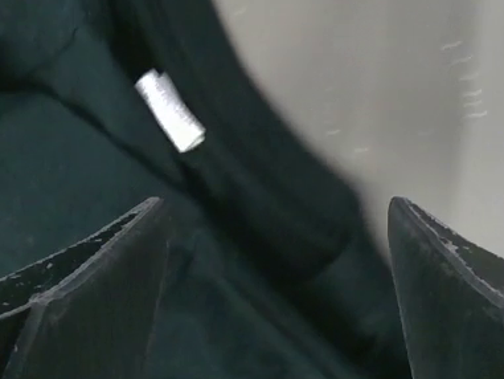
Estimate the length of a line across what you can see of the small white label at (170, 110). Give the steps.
Real size ≈ 3.3 cm
Edge pixels: (144, 73), (195, 146)
Apparent size = √((195 − 144)² + (146 − 73)²) = 89 px
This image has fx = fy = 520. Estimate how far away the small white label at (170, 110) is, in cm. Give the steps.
Depth = focal length × real size / apparent size = 520 × 3.3 / 89 = 19.3 cm
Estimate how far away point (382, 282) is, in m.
0.196
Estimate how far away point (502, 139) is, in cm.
18.0
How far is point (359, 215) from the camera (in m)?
0.195
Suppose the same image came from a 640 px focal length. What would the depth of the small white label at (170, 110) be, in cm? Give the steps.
Depth = focal length × real size / apparent size = 640 × 3.3 / 89 = 23.7 cm
